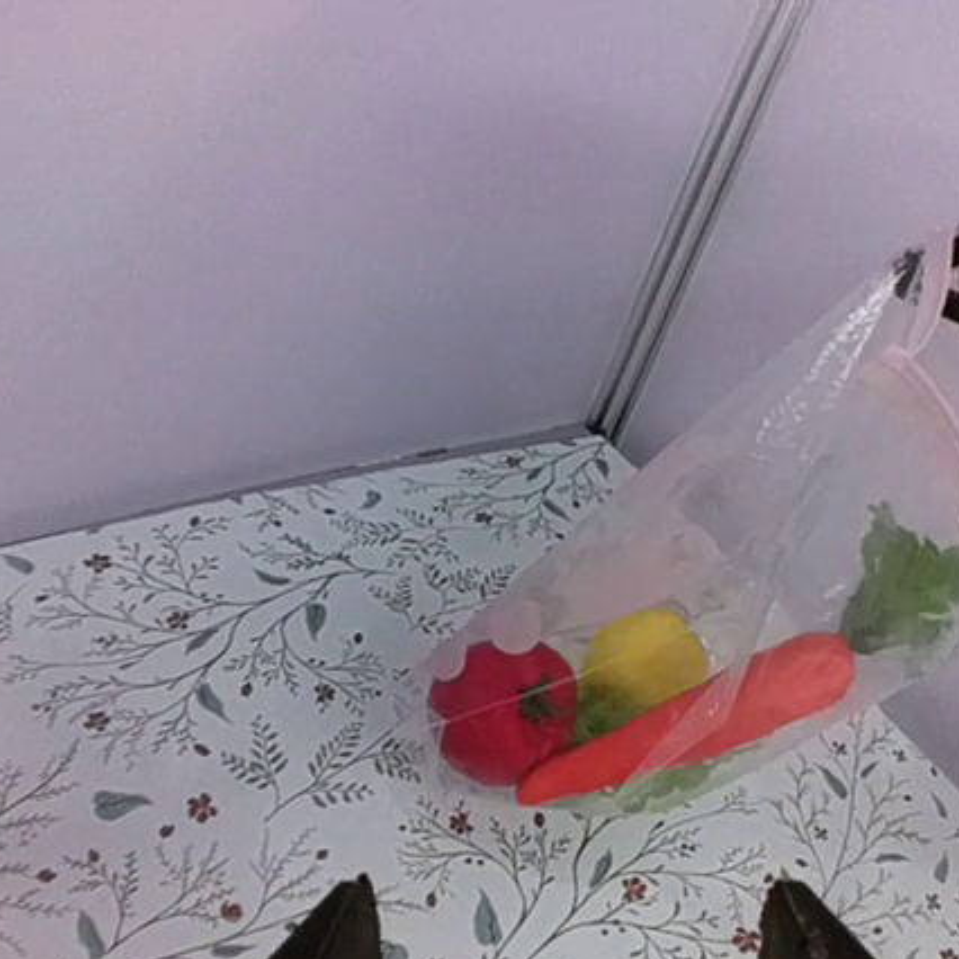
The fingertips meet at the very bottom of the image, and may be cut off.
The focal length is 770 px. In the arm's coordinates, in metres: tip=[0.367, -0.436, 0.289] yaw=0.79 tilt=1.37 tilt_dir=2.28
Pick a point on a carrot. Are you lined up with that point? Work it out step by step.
Carrot: pixel (798, 676)
Going straight down, the gripper lands: below the picture
Offset right in the picture: about 0.137 m
Offset up in the picture: about 0.164 m
Picture right, in the arm's axes = (cos(yaw), sin(yaw)) = (cos(0.79), sin(0.79)) = (0.704, 0.710)
Picture up, in the arm's axes = (-sin(yaw), cos(yaw)) = (-0.710, 0.704)
Move = offset right * picture right + offset up * picture up = 0.137 * (0.704, 0.710) + 0.164 * (-0.710, 0.704) = (-0.020, 0.213) m
Target = tip + move = (0.367, -0.436) + (-0.020, 0.213) = (0.347, -0.223) m
Length of the move = sqrt((-0.020)^2 + 0.213^2) = 0.214 m
Lined up (within 0.02 m)? 0.214 >= 0.02, so no
